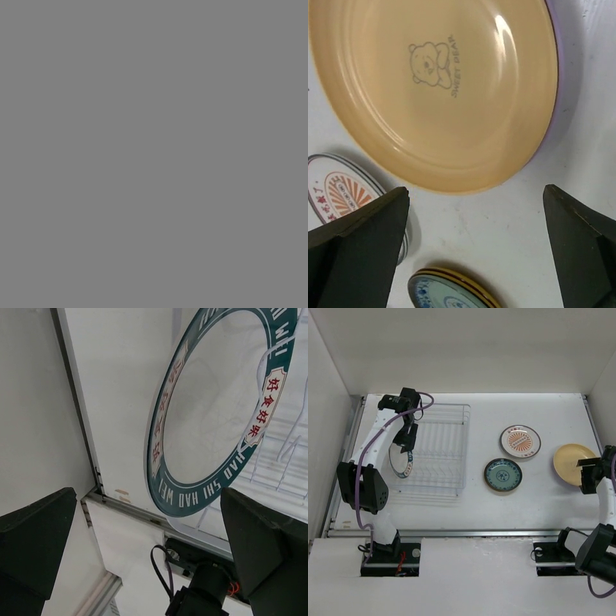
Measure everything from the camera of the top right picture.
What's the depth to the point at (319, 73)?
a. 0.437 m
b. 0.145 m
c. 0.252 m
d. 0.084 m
c.
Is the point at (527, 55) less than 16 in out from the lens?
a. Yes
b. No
a.
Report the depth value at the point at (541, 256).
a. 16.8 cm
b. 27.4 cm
b.
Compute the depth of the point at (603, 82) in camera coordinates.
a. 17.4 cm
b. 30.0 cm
a.
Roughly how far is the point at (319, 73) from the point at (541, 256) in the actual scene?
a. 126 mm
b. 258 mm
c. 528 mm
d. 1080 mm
b.
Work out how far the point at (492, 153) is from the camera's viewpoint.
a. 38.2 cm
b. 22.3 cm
b.
